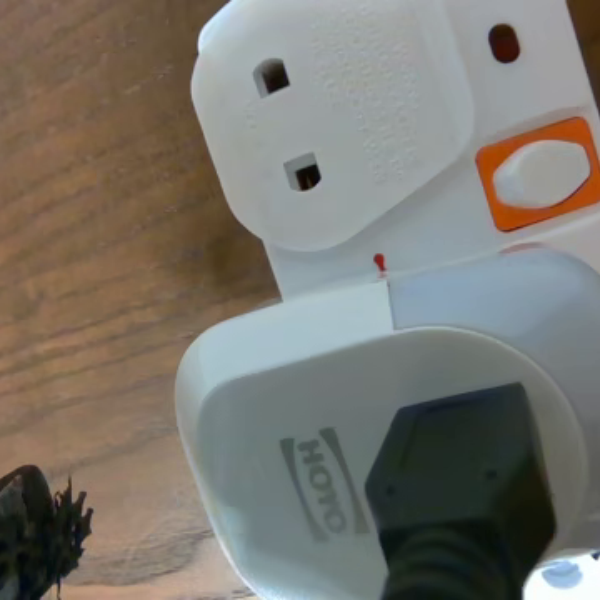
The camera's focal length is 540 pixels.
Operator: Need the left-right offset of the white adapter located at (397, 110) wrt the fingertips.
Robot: right 1.6 centimeters
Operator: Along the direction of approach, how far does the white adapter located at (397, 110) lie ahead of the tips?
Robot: 2.6 centimeters
